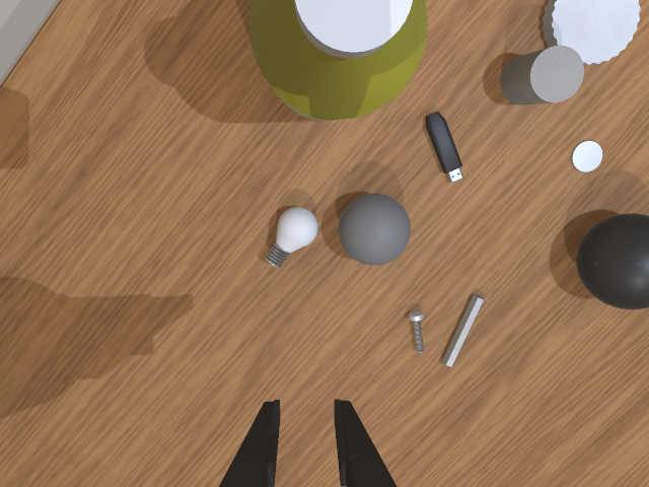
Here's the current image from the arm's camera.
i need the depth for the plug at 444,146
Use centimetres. I'd estimate 30.5 centimetres.
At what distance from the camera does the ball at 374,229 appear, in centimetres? Looks like 27.9 centimetres.
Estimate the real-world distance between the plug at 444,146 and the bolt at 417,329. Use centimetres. Best guess: 11.6 centimetres.
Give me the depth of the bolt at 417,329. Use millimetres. Roughly 331 millimetres.
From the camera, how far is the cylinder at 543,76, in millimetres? That's 265 millimetres.
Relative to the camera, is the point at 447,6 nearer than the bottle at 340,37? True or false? false
